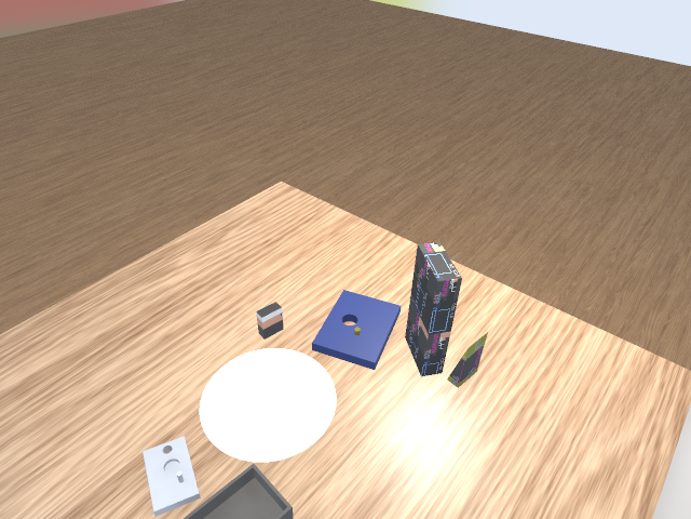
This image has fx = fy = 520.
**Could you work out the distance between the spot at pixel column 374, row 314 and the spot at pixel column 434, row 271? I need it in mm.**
220

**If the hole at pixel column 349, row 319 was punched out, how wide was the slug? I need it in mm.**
28

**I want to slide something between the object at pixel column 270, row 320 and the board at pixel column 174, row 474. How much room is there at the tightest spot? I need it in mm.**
210

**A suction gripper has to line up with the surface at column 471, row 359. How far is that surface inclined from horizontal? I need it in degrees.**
90

